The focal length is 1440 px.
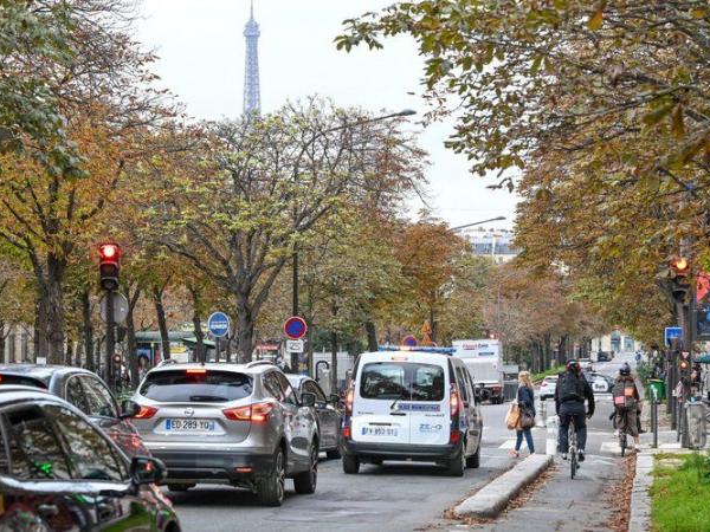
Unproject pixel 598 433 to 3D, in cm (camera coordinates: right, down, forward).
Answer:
(693, 477, 4110)

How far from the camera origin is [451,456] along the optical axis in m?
21.7

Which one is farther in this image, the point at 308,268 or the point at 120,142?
the point at 308,268

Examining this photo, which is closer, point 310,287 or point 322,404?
point 322,404

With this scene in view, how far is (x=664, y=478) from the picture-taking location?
19.8 metres

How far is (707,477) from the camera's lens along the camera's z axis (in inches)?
664

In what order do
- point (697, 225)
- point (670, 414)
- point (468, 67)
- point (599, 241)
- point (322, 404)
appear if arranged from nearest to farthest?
point (468, 67) → point (599, 241) → point (697, 225) → point (322, 404) → point (670, 414)

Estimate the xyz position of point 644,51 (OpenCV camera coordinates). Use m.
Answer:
(3.73, -2.77, 18.59)

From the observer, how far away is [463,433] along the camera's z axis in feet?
72.6

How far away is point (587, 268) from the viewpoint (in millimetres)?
39938

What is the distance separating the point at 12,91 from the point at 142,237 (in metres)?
24.2

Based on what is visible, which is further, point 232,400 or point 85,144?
point 85,144

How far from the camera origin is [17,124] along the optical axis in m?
16.9

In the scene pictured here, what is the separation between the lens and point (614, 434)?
39.9m

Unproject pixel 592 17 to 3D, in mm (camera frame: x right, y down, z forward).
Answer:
(1299, -1364, 7894)

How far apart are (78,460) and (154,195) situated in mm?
32003

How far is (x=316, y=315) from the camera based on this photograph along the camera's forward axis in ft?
190

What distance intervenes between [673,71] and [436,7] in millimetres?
2406

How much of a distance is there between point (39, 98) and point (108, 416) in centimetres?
512

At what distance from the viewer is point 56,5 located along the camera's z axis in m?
17.5

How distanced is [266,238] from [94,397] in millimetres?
27863

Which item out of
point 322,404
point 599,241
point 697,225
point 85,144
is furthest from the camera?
point 85,144

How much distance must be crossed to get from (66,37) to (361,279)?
1454 inches
